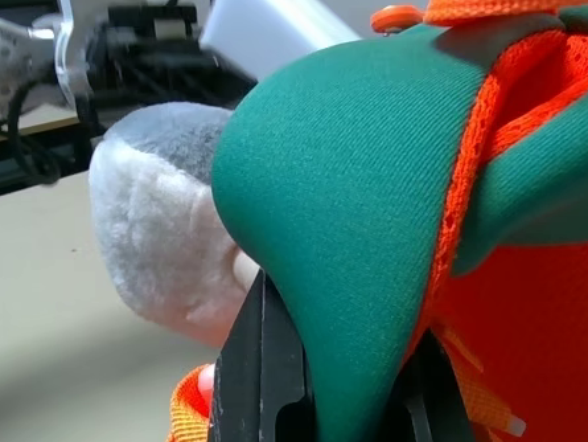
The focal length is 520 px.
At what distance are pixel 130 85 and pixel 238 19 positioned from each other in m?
0.071

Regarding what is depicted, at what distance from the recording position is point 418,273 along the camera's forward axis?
7.6 cm

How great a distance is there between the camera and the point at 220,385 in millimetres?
84

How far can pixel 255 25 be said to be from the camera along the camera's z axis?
0.232 m

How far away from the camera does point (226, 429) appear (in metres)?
0.076

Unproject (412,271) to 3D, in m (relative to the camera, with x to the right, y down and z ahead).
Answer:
(0.017, 0.007, 0.076)

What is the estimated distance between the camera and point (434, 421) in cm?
7.8

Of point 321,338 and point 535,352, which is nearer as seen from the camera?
point 321,338

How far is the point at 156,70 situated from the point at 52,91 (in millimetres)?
104

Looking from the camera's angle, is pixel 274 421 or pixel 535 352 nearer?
pixel 274 421

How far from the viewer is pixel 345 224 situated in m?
0.082

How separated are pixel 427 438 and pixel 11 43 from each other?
1.080 feet

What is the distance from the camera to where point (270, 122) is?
0.303 ft

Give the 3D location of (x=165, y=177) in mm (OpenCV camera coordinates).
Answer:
(-44, -15, 177)

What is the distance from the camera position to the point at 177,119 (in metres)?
0.188

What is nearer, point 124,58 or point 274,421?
point 274,421

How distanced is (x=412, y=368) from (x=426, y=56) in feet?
0.171

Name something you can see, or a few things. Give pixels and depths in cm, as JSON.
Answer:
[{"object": "backpack", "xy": [352, 197], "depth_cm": 8.2}]
